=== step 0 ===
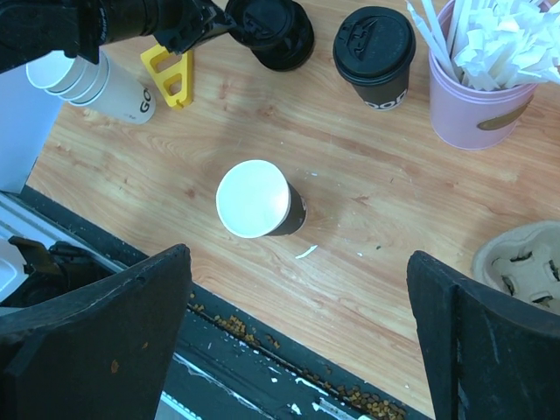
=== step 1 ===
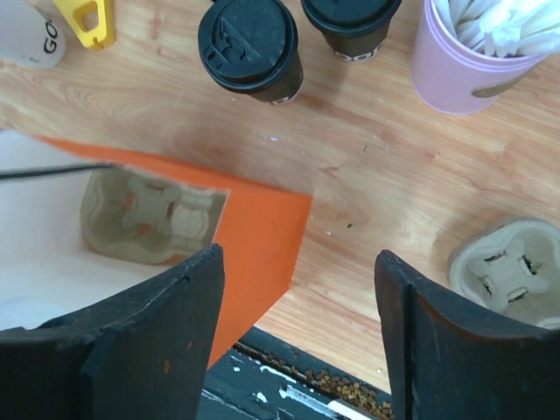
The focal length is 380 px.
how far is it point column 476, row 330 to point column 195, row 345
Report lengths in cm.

My estimate is 8.3 centimetres.

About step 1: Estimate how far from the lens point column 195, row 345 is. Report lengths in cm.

It's roughly 11.7 centimetres from the lens.

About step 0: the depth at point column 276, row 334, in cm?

51.7 centimetres from the camera.

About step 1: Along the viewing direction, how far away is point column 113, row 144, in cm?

It's about 49.6 centimetres away.

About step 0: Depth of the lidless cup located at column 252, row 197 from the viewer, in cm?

43.0 centimetres.

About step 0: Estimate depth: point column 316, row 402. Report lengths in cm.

46.8 centimetres or so.

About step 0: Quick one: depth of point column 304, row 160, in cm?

I'd say 52.5 centimetres.

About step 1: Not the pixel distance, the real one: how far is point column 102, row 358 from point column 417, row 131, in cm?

Approximately 39.3 centimetres.

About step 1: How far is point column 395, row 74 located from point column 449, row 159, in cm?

That's roughly 11.1 centimetres.

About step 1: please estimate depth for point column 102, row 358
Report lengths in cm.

Around 6.8 centimetres.

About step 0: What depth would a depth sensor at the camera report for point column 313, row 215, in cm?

Approximately 50.8 centimetres.

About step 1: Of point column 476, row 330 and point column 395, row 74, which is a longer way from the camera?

That's point column 395, row 74.

